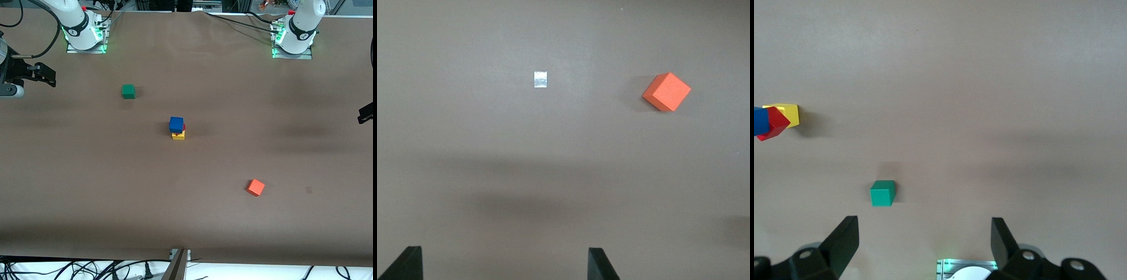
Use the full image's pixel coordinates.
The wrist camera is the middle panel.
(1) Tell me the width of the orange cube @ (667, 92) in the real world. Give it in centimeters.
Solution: Around 6.2 centimeters, I'd say.
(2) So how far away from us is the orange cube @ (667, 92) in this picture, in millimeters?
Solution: About 484 millimeters from the camera.
